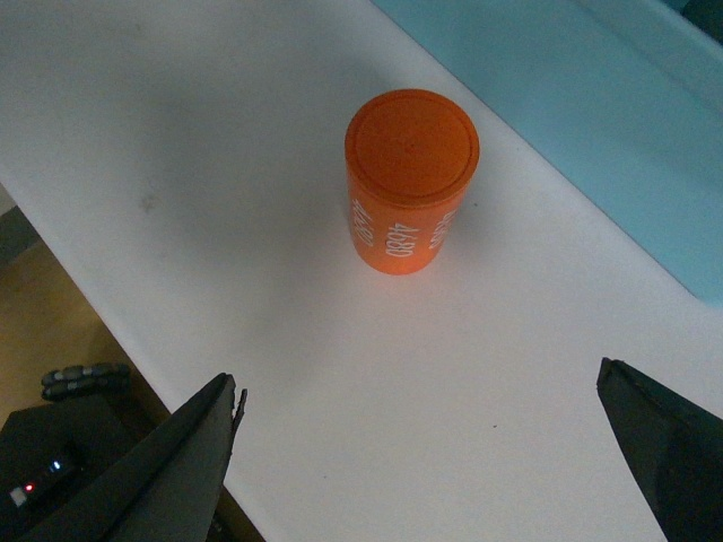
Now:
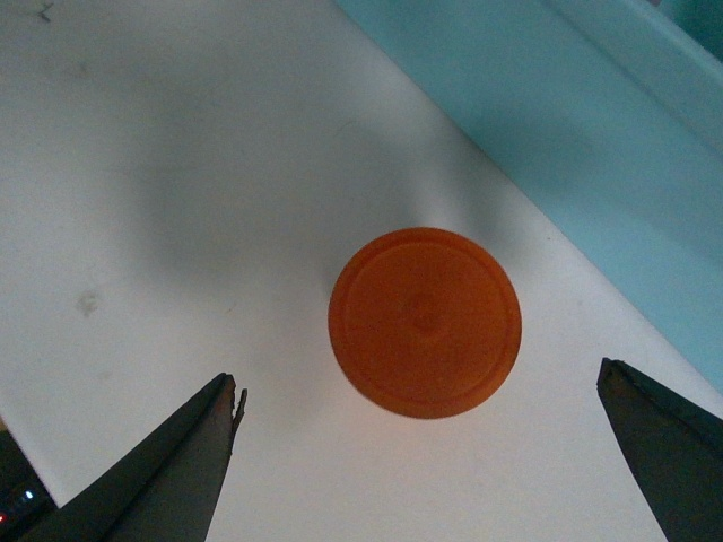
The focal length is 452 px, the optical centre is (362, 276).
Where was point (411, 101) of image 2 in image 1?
[404, 46]
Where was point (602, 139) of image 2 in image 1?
[545, 43]
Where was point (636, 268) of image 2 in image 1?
[583, 156]
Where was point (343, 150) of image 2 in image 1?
[350, 85]
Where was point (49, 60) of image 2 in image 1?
[111, 21]
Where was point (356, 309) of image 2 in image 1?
[364, 142]
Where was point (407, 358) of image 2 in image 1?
[401, 170]
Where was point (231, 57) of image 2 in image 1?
[257, 16]
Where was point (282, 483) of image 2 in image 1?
[307, 334]
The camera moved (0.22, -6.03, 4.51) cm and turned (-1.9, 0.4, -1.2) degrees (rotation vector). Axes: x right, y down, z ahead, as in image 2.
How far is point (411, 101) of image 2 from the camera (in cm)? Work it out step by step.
Same point in image 1: (404, 46)
Lens distortion: small
Without the rotation = (404, 46) rotated by (1.9, -0.4, 1.2) degrees = (407, 28)
Shift in y = 28 − 101 = -73 px
Pixels from centre = 28 − 276 = -248 px
Depth = (focal length × move down − pixels from centre × move ahead) / shift = (452 × (-6.03) − (-248) × 4.51) / (-73) = (-2725.56 − (-1118.48)) / (-73) = -1607.08 / (-73) = 22.0 cm
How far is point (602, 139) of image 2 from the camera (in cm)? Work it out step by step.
Same point in image 1: (545, 43)
Lens distortion: small
Without the rotation = (545, 43) rotated by (1.9, -0.4, 1.2) degrees = (550, 28)
Shift in y = 28 − 139 = -111 px
Pixels from centre = 28 − 276 = -248 px
Depth = (focal length × move down − pixels from centre × move ahead) / shift = (452 × (-6.03) − (-248) × 4.51) / (-111) = (-2725.56 − (-1118.48)) / (-111) = -1607.08 / (-111) = 14.5 cm
